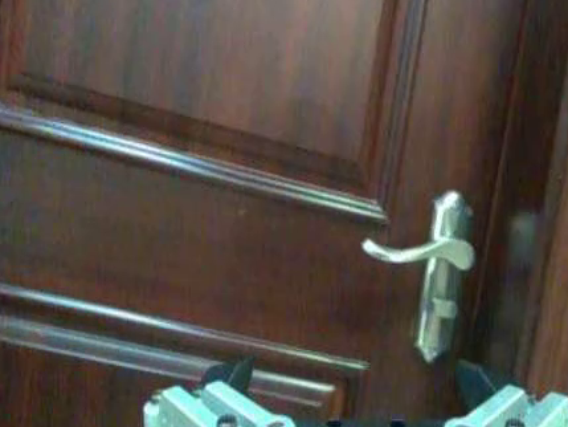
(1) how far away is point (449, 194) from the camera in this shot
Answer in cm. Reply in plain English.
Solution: Point (449, 194) is at a depth of 47.6 centimetres.
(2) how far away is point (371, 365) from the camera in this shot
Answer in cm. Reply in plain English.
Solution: Point (371, 365) is at a depth of 49.1 centimetres.
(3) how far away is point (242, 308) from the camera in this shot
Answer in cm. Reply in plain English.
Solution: Point (242, 308) is at a depth of 49.1 centimetres.
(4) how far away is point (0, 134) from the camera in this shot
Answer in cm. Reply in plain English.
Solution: Point (0, 134) is at a depth of 48.5 centimetres.
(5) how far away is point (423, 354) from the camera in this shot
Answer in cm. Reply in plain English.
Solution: Point (423, 354) is at a depth of 48.2 centimetres.
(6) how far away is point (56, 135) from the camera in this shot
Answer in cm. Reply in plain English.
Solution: Point (56, 135) is at a depth of 48.3 centimetres.
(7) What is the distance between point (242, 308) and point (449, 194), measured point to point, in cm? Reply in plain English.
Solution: Straight-line distance, point (242, 308) to point (449, 194): 25.3 centimetres.
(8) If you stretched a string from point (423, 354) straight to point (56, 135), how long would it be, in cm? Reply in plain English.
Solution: The 3D distance between point (423, 354) and point (56, 135) comes to 43.7 centimetres.
